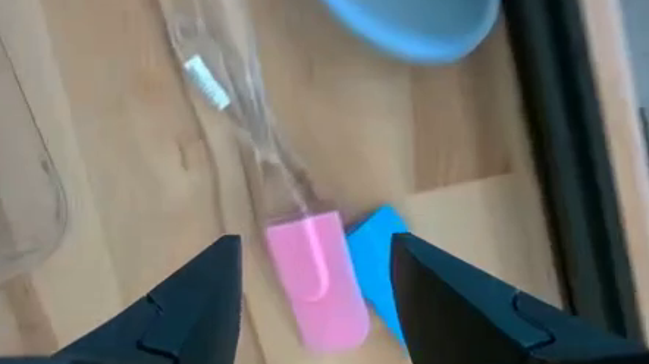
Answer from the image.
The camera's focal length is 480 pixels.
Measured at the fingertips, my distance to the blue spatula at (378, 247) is nine centimetres.
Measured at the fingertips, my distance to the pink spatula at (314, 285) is nine centimetres.
